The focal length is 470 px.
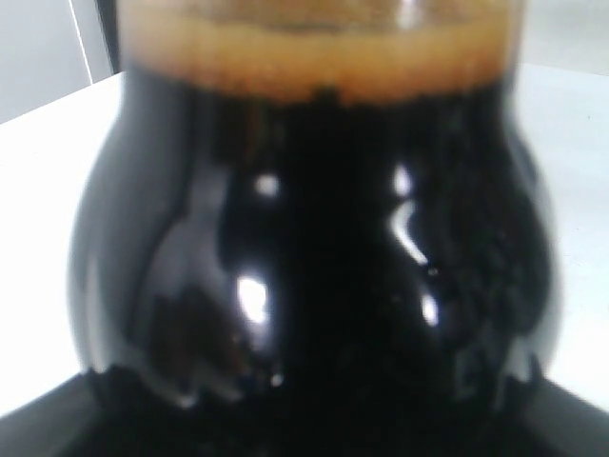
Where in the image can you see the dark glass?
(314, 267)

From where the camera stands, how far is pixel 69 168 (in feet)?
1.190

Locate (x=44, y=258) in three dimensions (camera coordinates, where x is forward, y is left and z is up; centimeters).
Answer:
(28.7, 15.7, -3.1)

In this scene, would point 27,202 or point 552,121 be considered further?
point 552,121

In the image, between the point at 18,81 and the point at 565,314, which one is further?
the point at 18,81

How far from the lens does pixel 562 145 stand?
16.21 inches

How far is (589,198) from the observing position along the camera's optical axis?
34.7 cm

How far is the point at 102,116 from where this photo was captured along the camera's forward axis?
0.425 m

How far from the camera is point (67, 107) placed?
43.8 cm

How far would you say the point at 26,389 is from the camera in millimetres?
219

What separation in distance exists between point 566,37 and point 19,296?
61.4cm

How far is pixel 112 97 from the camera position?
0.451 m

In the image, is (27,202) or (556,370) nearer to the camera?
(556,370)

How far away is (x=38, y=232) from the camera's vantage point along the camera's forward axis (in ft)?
1.000

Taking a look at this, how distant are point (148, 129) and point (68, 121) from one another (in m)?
0.099

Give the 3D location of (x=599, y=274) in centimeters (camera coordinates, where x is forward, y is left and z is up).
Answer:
(28.2, -17.7, -4.0)

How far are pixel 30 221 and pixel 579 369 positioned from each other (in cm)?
33.3

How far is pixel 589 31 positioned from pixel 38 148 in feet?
1.935
